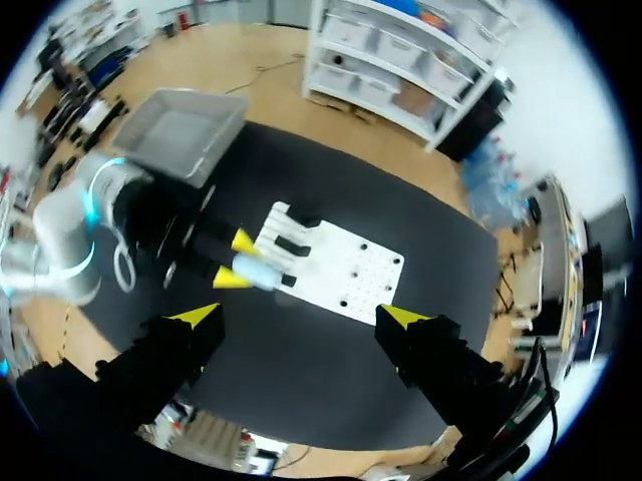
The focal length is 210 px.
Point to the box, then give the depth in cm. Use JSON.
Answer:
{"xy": [181, 135], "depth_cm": 45.2}

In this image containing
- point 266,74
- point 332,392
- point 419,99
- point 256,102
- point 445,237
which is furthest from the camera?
point 266,74

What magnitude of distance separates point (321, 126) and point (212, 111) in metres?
1.163

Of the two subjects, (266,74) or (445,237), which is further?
(266,74)

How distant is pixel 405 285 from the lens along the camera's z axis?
41.4 cm

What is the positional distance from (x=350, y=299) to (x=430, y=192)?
4.560 feet

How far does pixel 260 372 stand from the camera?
33.5cm

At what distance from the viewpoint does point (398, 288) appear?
41.0 cm

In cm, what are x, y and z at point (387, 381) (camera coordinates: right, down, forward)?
(17.1, 31.8, 35.1)

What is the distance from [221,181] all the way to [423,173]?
1534 mm

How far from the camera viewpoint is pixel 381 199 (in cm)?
46.1

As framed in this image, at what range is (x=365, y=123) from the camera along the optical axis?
4.972 feet

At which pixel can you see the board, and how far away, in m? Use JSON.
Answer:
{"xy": [347, 271], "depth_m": 0.401}

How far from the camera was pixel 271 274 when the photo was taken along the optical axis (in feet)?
0.623

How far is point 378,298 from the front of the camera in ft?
1.291

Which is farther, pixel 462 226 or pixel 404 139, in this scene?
pixel 404 139

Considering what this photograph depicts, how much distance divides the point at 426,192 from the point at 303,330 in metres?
0.446

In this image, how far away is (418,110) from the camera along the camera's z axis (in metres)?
1.360

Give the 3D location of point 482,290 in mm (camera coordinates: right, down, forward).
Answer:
(492, 160, 435)

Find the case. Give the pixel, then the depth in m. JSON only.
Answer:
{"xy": [256, 273], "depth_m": 0.192}
